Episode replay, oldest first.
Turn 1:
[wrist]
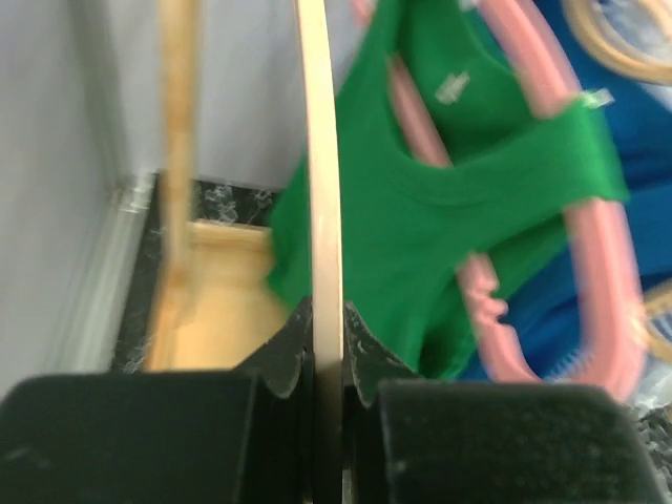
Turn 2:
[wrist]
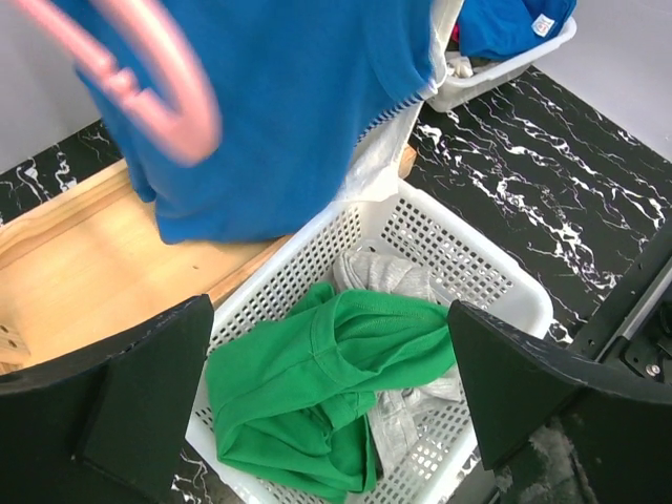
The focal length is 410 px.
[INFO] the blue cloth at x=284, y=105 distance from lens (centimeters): 33.3
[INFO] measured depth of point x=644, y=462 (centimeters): 5.8
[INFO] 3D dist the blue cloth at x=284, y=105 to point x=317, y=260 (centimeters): 21.0
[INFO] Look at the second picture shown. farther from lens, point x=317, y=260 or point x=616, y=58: point x=616, y=58
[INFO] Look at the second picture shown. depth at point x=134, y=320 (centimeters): 49.6
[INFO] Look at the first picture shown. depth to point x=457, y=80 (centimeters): 25.5
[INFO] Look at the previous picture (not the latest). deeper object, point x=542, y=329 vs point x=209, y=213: point x=209, y=213
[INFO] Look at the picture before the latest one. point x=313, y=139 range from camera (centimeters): 9.7
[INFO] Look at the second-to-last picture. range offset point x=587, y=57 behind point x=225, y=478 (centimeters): 22.8
